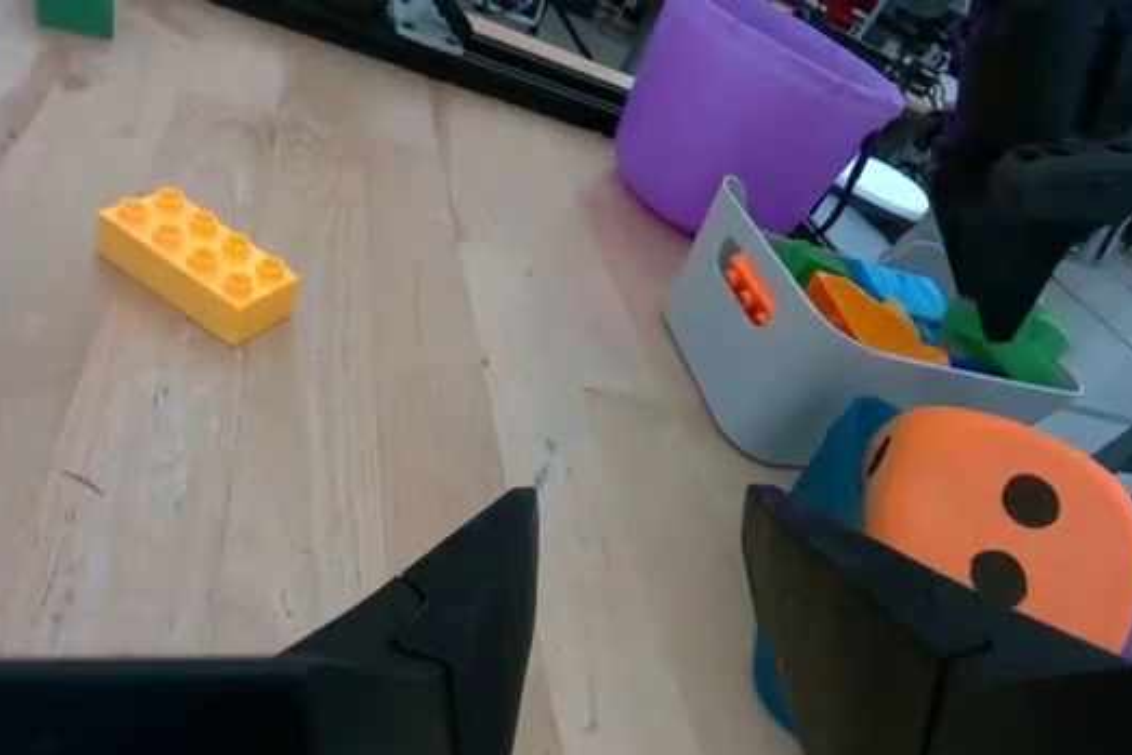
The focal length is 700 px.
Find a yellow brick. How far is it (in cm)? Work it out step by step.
Position in the image: (165, 239)
Edge pixels: (169, 300), (222, 224)
Apparent span = √((222 − 169)² + (300 − 224)²) = 93 px
Physical span ≈ 3.5 cm
Distance = focal length × physical span ÷ apparent span = 700 × 3.5 ÷ 93 = 26.3 cm
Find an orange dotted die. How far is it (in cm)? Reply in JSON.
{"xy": [992, 500], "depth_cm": 21.8}
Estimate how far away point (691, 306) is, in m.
0.372
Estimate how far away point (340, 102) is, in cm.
42.0
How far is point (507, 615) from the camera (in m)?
0.079
